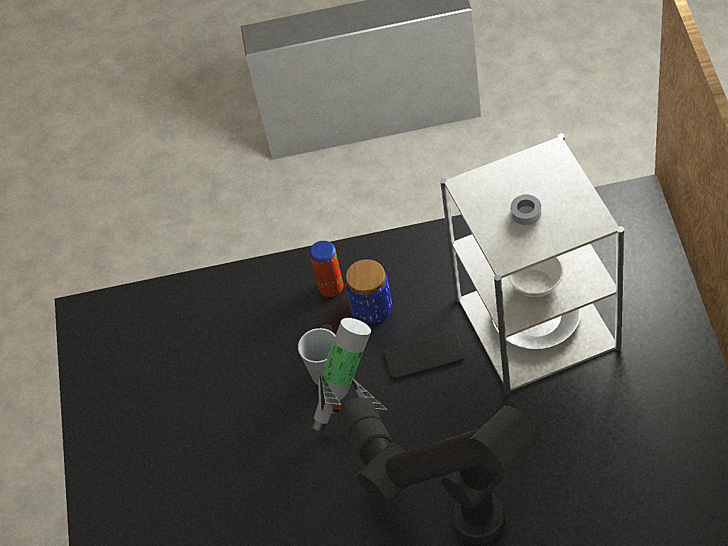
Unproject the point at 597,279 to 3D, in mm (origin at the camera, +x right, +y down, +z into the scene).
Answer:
(443, 13, 2988)

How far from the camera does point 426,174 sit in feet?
14.974

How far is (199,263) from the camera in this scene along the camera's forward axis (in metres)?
4.474

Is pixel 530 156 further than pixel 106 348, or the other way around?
pixel 106 348

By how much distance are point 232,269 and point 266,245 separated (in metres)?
1.129

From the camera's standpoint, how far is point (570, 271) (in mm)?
3007

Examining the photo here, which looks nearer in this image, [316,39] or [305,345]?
[305,345]

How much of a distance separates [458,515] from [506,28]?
230.7cm

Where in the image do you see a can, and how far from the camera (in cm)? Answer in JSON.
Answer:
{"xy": [326, 268], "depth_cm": 319.7}

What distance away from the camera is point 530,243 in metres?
2.819

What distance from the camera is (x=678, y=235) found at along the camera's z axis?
326.9 cm

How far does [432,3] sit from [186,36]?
3.320 ft

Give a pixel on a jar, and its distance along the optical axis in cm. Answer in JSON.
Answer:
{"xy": [368, 291], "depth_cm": 314.0}

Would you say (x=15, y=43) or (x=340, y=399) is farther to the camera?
(x=15, y=43)

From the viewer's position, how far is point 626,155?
4517 millimetres

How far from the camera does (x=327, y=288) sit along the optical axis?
325.5 cm

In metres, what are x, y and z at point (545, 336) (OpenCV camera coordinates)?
(0.363, 0.127, 3.147)

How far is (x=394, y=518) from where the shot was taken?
2.967m

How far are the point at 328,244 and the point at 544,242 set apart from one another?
547 millimetres
